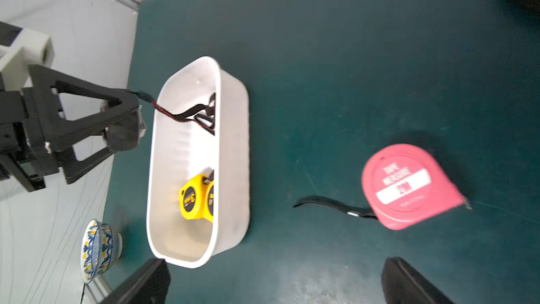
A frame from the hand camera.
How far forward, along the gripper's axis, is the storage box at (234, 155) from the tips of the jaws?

19.5 cm or so.

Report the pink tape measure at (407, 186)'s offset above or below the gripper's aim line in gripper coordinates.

It's 2.2 cm down in the gripper's frame.

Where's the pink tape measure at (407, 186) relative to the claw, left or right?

Right, that's it.

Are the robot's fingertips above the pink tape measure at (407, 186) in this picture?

Nope.

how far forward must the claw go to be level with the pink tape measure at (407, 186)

8.9 cm.

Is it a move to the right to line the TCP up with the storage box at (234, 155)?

Nope

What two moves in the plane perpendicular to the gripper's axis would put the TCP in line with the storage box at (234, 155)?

It's 4.7 cm left and 5.6 cm down.

